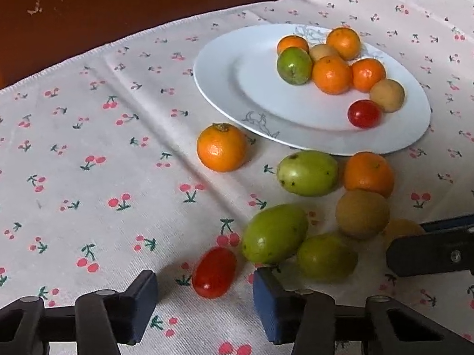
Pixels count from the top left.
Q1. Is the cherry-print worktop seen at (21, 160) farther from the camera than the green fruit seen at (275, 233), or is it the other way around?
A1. cherry-print worktop

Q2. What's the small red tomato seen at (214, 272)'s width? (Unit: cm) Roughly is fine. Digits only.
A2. 2

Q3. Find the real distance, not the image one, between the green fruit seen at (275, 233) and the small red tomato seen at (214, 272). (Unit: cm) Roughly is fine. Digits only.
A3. 3

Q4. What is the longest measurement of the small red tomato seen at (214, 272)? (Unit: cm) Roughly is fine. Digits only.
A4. 3

